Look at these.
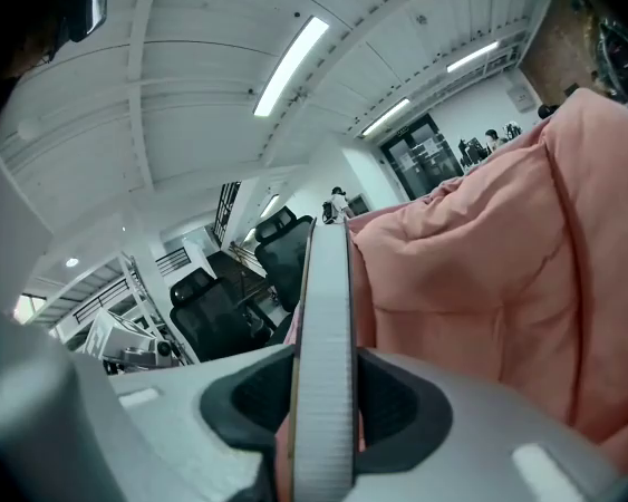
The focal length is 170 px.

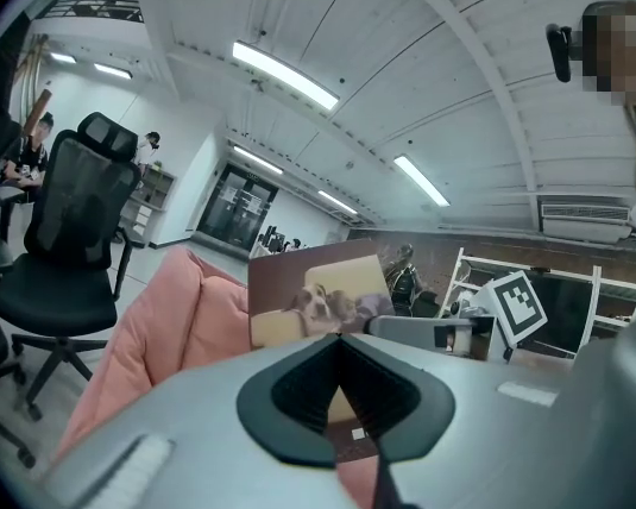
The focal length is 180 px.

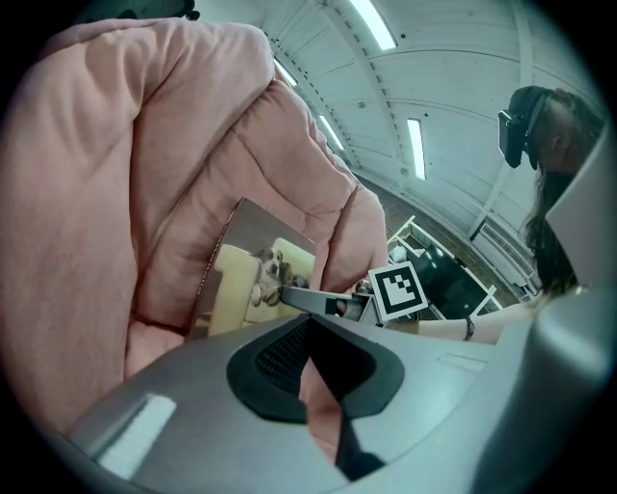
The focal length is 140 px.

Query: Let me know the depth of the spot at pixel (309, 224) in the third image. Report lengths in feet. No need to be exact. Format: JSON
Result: {"value_ft": 1}
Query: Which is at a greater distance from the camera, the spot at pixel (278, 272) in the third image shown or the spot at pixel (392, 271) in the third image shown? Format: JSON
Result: {"value": "spot at pixel (278, 272) in the third image shown"}
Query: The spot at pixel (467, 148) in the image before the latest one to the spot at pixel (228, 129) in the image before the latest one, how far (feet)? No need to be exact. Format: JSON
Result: {"value_ft": 14}
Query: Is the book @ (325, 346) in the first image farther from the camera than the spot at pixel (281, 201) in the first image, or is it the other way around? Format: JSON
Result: {"value": "spot at pixel (281, 201) in the first image"}
